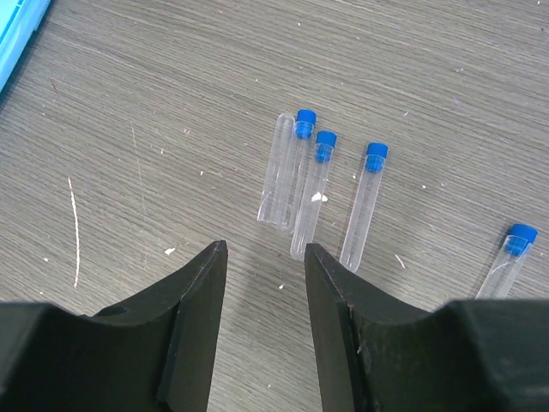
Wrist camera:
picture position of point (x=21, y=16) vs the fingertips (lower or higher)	higher
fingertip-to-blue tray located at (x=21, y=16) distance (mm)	276
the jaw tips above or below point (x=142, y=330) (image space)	above
